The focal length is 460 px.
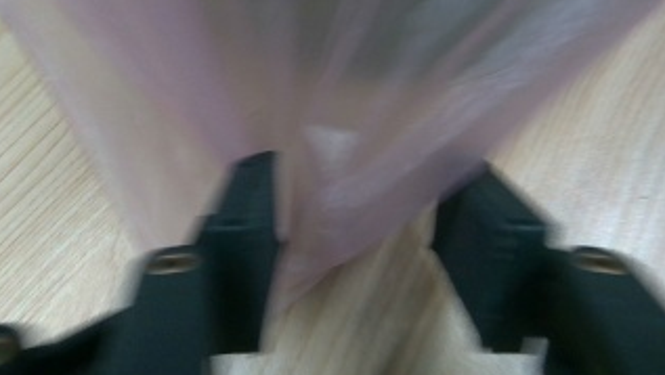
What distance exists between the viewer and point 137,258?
0.115m

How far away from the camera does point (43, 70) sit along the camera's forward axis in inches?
6.11

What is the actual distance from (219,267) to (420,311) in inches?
2.22

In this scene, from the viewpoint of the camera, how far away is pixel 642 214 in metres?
0.119

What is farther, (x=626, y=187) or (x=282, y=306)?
(x=626, y=187)

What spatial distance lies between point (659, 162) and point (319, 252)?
0.324ft

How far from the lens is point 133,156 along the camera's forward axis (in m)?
0.124

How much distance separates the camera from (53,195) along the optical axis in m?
0.133

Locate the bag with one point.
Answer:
[296,59]

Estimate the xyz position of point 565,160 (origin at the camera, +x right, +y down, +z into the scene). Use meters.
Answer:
(0.065, -0.008, 0.128)

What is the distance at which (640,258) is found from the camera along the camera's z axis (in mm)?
114

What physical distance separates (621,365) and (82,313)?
0.379ft

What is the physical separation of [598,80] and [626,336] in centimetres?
9.9

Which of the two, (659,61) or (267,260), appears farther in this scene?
(659,61)

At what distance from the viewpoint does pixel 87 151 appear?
0.133m

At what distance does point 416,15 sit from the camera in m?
0.131

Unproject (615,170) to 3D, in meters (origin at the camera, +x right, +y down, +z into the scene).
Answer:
(0.077, -0.005, 0.126)

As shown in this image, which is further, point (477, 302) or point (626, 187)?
point (626, 187)
